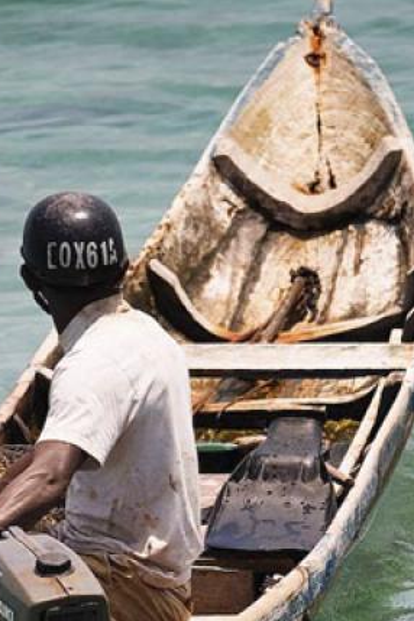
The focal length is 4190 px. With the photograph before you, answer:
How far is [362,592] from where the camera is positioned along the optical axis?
1547 centimetres

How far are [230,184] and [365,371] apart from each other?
446 centimetres

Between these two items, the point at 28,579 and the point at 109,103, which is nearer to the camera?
the point at 28,579

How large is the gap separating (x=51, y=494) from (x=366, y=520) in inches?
194

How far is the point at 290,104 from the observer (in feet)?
76.6

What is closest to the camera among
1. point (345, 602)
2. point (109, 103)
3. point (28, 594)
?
point (28, 594)

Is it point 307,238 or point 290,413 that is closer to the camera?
point 290,413

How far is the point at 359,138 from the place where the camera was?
22871 mm

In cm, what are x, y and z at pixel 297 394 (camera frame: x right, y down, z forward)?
(40, 37, 1866)

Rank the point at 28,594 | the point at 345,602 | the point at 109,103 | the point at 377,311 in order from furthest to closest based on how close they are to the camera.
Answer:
the point at 109,103 → the point at 377,311 → the point at 345,602 → the point at 28,594

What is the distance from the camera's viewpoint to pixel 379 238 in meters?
21.2

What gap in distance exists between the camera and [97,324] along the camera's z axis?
1119 cm

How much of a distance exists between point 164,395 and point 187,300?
8.60 meters

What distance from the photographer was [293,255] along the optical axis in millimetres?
21404

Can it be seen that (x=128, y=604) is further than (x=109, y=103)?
No

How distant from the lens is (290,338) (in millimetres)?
19475

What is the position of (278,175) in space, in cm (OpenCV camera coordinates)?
(38, -72, 2253)

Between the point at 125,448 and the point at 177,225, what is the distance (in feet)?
31.6

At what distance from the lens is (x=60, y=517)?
13.9 meters

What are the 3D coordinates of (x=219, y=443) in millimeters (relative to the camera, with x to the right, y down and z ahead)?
(49, 530, 16668)

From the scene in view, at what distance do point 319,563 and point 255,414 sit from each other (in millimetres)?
4481

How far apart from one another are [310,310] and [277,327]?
0.75m

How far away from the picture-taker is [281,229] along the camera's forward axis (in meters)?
21.8
